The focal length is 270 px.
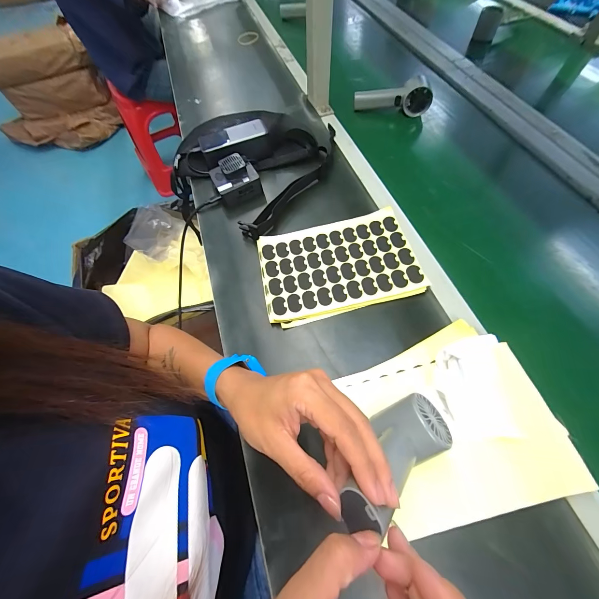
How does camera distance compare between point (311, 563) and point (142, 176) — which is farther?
point (142, 176)

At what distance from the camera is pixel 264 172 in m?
0.547

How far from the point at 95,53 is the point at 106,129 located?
1017 millimetres

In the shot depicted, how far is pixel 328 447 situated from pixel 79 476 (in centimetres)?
15.8

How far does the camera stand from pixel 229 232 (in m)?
0.489

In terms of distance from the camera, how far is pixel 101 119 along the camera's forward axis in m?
1.903

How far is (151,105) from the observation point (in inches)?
49.53

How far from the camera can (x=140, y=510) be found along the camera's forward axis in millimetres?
185

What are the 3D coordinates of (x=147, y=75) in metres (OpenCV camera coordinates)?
(-0.640, -0.943, 1.144)

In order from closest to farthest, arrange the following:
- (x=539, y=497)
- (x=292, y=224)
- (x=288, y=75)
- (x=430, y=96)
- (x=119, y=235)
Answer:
(x=539, y=497) < (x=292, y=224) < (x=430, y=96) < (x=288, y=75) < (x=119, y=235)

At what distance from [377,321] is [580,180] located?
0.460 metres

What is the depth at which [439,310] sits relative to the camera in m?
0.370

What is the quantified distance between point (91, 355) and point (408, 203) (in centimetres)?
49.0

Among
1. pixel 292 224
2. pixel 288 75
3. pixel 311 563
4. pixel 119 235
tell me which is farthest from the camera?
pixel 119 235

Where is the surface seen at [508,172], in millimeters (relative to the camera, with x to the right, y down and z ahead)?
(376, -228, 488)

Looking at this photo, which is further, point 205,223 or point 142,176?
point 142,176

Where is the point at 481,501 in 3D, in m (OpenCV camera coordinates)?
(0.177, 0.197, 0.265)

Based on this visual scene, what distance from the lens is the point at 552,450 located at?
0.879ft

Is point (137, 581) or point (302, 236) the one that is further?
point (302, 236)

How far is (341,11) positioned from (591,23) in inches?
28.65

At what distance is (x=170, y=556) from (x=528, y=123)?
0.850m

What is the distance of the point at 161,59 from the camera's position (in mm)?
1127

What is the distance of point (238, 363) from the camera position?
27.4cm
